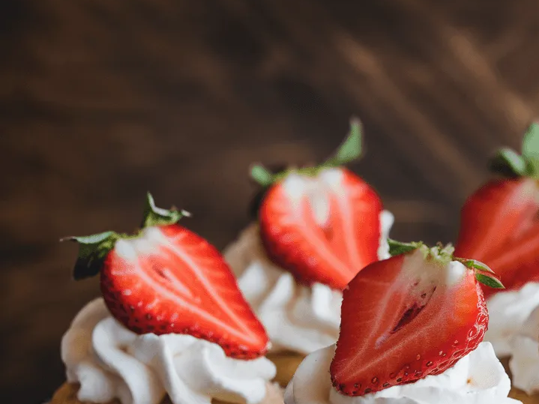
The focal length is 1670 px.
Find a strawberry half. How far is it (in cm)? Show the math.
Position in the image: (171, 284)
Edges: (68, 237), (268, 341)
Apparent size = sqrt((268 - 68)^2 + (341 - 237)^2) = 225 px
Physical size ≈ 6.4 cm
Distance = focal length * physical size / apparent size = 1670 * 6.4 / 225 = 47.5 cm
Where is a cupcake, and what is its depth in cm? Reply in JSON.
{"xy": [163, 395], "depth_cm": 47.3}
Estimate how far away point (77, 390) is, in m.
0.484
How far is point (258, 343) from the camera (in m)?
0.483
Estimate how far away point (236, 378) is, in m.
0.476
